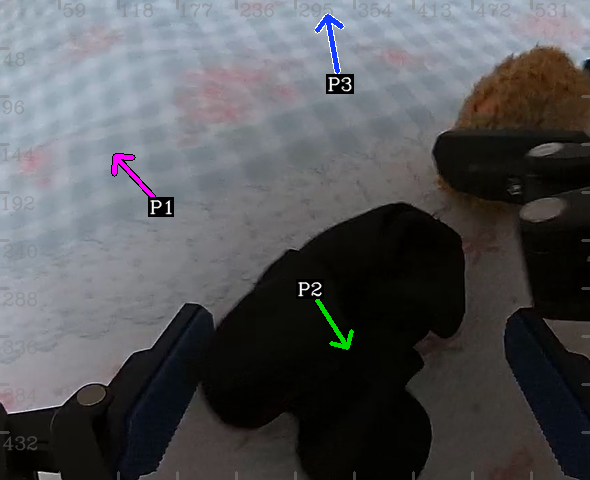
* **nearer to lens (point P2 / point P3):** point P2
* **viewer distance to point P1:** 15.0 centimetres
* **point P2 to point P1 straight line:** 11.2 centimetres
